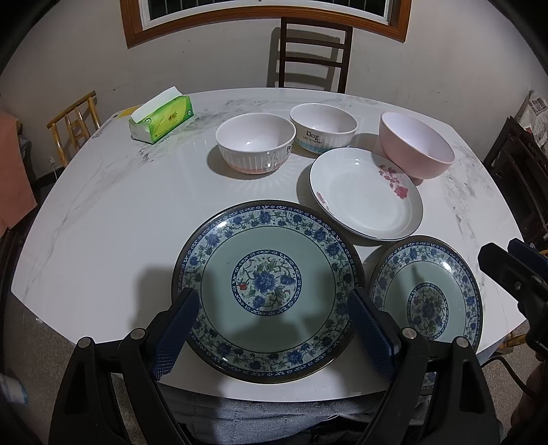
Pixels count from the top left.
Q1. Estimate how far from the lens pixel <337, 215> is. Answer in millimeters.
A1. 257mm

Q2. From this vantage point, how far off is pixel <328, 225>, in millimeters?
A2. 235mm

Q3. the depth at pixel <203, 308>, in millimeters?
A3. 195mm

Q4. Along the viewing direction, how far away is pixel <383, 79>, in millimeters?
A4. 870mm

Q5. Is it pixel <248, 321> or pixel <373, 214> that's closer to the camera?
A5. Pixel <248, 321>

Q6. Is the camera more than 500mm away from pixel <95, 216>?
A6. Nope

